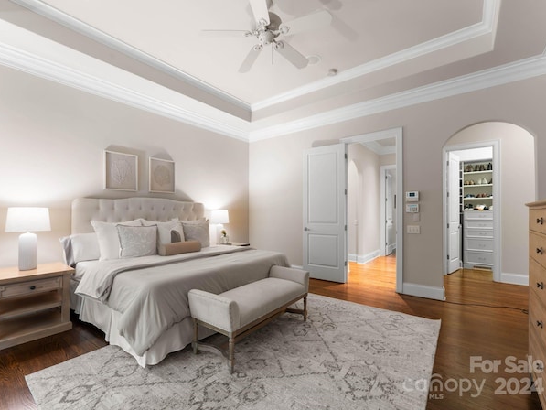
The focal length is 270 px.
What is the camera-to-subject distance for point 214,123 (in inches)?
196

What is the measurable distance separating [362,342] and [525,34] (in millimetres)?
3346

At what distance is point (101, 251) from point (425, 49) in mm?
4461

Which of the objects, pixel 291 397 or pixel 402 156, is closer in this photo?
pixel 291 397

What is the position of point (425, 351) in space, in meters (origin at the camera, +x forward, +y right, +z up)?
(2.32, 1.31, -1.26)

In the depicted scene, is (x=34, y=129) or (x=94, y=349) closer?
(x=94, y=349)

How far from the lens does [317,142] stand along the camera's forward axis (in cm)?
484

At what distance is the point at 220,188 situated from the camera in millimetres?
5210

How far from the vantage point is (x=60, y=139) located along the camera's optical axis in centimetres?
320

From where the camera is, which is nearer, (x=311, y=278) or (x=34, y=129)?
(x=34, y=129)

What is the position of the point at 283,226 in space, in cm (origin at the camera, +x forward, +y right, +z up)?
(531, 20, -43)

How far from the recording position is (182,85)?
3872mm

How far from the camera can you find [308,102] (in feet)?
14.0

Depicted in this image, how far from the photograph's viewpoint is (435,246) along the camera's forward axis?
369 cm

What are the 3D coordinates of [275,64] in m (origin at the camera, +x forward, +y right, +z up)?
(3.51, 0.04, 1.84)

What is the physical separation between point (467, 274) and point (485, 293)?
1341mm

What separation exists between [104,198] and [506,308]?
532cm

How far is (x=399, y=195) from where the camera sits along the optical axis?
395 centimetres

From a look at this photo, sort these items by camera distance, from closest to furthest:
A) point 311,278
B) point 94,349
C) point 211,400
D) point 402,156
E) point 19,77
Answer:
1. point 211,400
2. point 94,349
3. point 19,77
4. point 402,156
5. point 311,278

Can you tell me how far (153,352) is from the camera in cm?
209

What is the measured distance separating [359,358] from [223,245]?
2597 mm

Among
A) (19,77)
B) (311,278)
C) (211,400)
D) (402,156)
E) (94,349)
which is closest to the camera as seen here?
(211,400)

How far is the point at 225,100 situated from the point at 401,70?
2.66m
